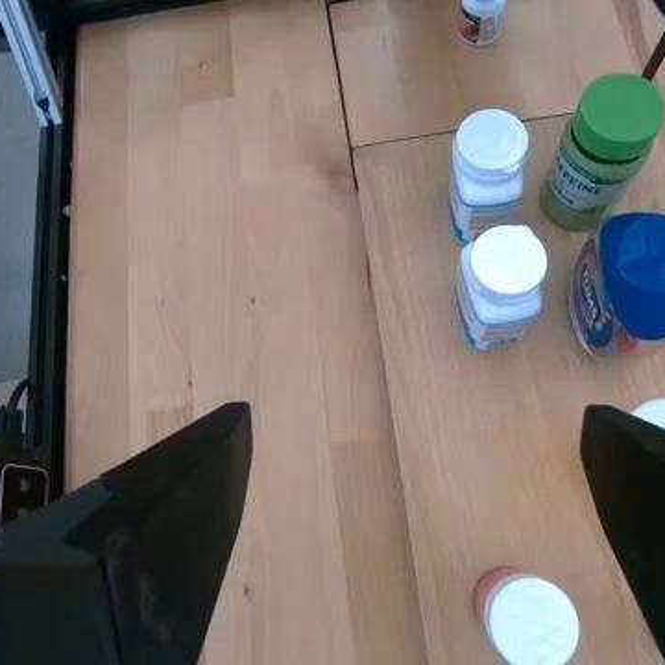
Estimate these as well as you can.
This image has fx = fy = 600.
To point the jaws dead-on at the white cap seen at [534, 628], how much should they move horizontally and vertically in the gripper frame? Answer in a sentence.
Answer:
It's 66mm to the right and 156mm down.
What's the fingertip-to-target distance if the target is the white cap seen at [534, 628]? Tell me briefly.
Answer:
Close to 197mm.
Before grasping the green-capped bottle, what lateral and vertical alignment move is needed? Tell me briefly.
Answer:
Just 125mm to the right and 48mm up.
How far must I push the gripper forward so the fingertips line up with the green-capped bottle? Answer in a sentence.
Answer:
The green-capped bottle is 237mm ahead.
